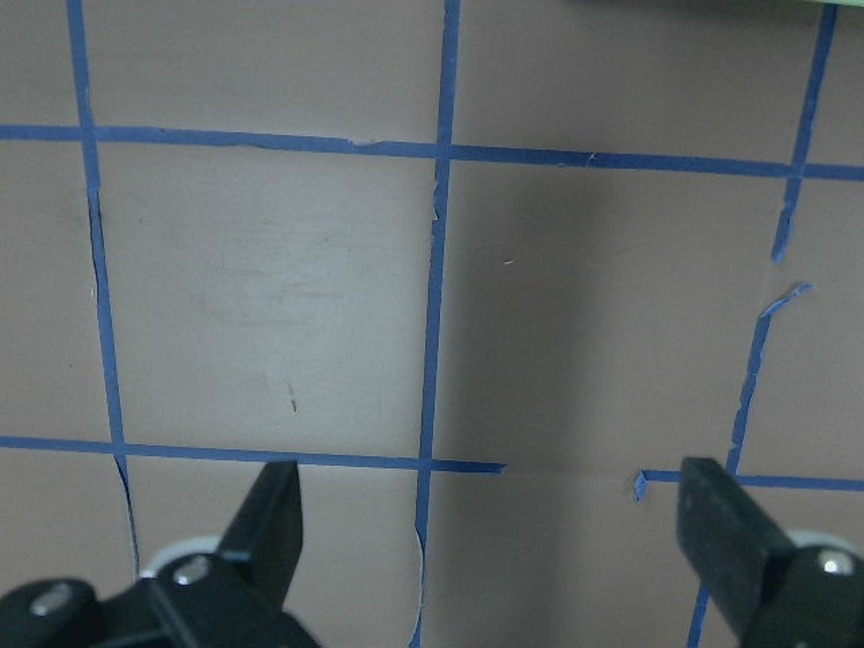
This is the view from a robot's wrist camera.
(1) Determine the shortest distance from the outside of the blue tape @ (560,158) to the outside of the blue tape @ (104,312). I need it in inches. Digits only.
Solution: 9.7
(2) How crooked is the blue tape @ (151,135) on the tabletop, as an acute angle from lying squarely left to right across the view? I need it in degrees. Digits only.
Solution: 3
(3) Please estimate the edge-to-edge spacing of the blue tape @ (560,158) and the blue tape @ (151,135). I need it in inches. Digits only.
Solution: 0.4
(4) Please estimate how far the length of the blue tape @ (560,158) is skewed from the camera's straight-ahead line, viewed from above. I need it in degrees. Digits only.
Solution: 89
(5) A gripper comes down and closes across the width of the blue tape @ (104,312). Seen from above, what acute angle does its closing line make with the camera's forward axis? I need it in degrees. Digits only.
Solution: 87
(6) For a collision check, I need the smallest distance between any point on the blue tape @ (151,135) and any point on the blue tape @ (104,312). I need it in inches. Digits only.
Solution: 1.4
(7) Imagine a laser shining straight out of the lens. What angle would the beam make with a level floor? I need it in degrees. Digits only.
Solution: 73
